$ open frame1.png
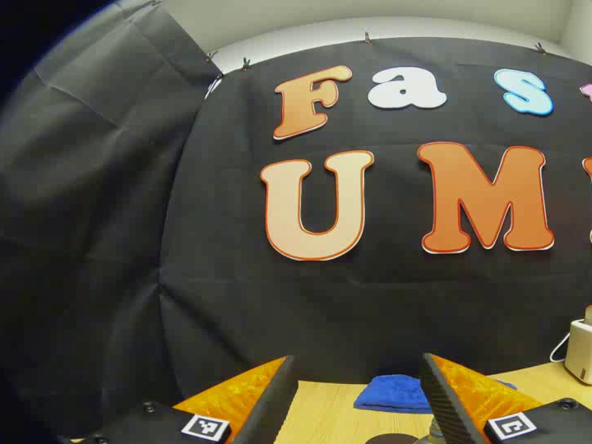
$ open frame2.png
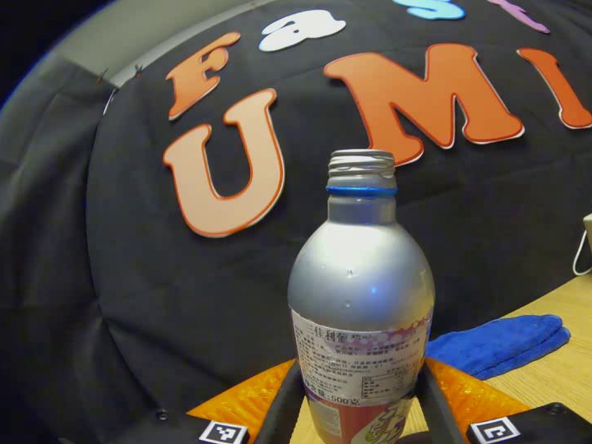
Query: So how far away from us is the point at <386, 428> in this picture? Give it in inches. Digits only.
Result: 3.5
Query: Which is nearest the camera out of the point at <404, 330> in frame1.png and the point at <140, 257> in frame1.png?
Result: point at <404, 330> in frame1.png
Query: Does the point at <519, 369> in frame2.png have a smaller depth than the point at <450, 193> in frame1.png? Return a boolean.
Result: True
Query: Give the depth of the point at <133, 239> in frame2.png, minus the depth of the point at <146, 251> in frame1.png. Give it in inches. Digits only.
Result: -4.7
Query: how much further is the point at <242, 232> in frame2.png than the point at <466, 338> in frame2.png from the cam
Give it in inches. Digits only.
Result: 6.6
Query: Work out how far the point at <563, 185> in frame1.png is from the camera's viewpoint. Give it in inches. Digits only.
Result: 16.0
